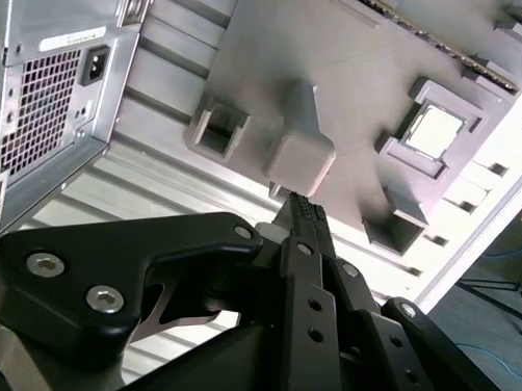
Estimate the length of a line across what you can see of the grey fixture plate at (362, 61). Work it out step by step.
True size ≈ 21.7 cm
Edge pixels: (220, 49), (464, 166)
Size in the image = √((464 - 220)² + (166 - 49)²) = 271 px
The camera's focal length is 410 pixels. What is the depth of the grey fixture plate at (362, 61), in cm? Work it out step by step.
Depth = focal length · true size / size in the image = 410 · 21.7 / 271 = 32.8 cm
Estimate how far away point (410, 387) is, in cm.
8.0
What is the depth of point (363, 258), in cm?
40.2
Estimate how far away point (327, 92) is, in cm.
31.5
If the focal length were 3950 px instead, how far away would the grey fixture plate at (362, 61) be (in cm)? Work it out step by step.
Depth = focal length · true size / size in the image = 3950 · 21.7 / 271 = 316.3 cm
